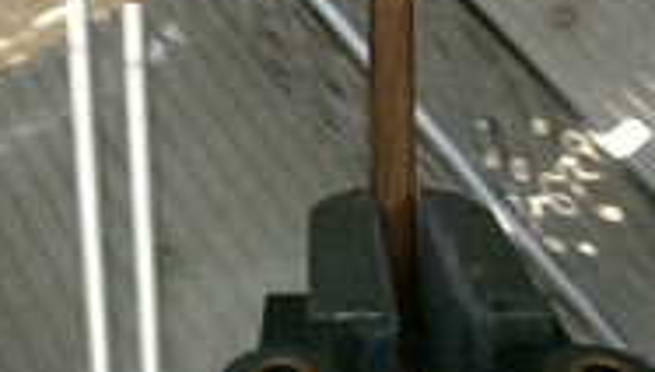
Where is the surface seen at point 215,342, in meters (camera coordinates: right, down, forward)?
(-0.038, 0.054, 0.260)

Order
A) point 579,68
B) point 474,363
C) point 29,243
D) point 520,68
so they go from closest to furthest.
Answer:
point 474,363, point 520,68, point 29,243, point 579,68

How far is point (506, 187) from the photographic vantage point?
27.2cm

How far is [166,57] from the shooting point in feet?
1.018

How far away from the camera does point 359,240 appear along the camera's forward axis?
8.5 cm

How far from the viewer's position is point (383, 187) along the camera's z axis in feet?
0.297

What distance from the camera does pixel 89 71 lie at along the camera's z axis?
1.001ft

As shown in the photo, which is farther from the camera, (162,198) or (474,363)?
(162,198)

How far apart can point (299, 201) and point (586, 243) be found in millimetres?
102

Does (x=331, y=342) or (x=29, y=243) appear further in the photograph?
(x=29, y=243)

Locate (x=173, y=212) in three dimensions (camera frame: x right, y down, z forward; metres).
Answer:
(-0.057, 0.010, 0.281)

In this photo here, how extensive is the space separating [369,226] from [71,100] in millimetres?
241

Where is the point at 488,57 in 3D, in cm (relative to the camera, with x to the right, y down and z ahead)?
(5.0, -3.9, 23.6)

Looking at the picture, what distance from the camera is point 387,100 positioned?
0.089 meters

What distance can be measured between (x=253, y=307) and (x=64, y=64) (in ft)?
0.426

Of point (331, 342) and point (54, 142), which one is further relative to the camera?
point (54, 142)

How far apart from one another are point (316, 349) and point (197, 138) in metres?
0.227

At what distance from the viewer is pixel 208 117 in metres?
0.298

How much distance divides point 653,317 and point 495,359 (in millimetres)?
182

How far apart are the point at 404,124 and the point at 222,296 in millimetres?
189

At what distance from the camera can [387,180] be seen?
0.297 feet

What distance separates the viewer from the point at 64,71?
1.011 ft

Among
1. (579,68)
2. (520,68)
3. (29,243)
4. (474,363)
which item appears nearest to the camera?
(474,363)
